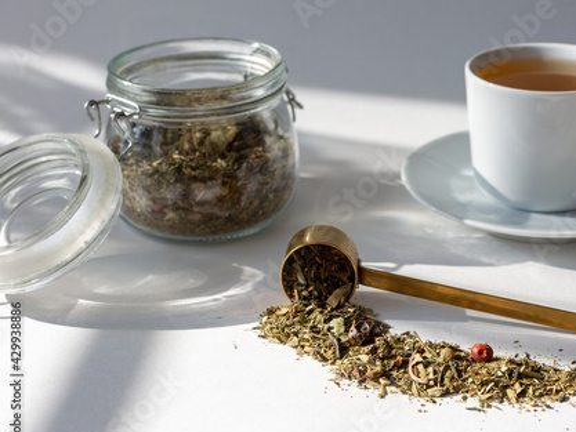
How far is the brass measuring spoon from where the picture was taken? ~638 mm.
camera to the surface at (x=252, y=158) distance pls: ~675 mm.
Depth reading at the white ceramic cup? ~662 mm.
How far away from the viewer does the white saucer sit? ~689 mm.
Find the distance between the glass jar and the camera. ~669 mm.
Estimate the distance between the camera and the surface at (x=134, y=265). ~686 mm.
